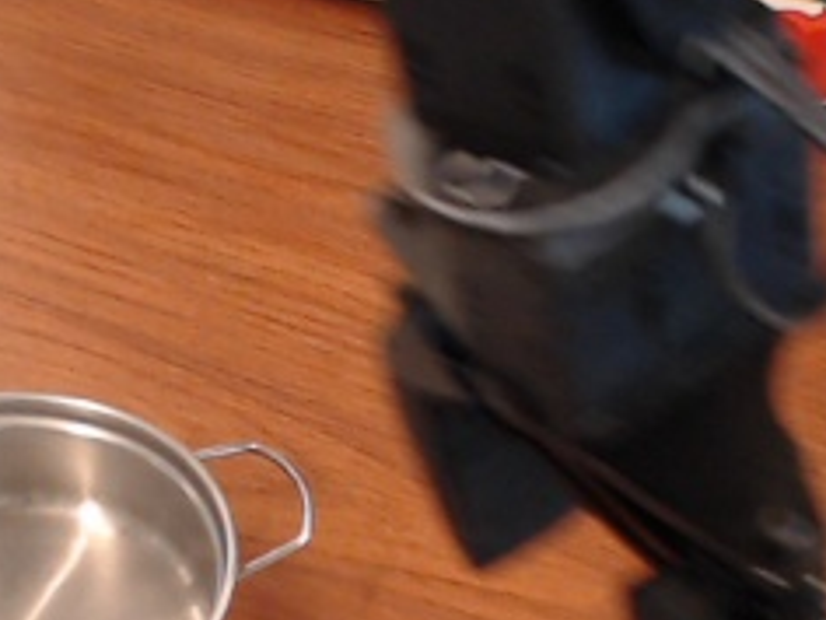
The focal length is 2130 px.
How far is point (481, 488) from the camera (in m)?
0.36
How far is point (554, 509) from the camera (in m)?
0.37
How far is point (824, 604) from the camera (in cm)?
30.7
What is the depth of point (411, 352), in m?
0.34
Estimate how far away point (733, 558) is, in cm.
28.1
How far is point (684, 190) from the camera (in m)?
0.28
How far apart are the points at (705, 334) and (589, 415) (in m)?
0.02
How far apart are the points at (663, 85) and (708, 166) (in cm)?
1.3
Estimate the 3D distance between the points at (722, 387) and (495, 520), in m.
0.07
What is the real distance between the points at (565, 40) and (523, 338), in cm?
5.4
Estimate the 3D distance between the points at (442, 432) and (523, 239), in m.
0.08
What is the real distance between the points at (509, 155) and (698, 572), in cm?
6.7
